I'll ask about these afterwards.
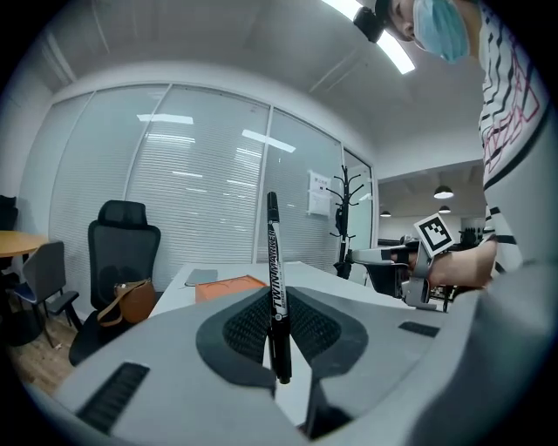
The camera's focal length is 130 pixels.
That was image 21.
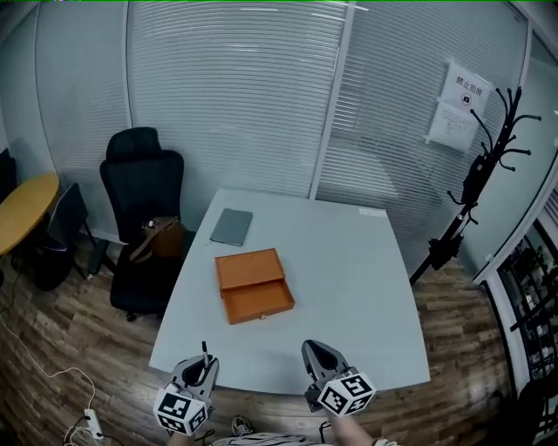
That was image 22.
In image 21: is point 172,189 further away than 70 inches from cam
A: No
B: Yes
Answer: A
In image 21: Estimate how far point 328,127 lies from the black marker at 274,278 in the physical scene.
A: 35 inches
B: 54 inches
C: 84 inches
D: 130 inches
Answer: C
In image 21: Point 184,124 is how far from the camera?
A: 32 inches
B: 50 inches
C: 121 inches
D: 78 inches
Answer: A
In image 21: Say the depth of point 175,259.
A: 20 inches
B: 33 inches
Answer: B
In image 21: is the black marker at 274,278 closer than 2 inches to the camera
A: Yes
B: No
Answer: B
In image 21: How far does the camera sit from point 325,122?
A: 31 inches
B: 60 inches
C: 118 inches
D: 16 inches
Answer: B
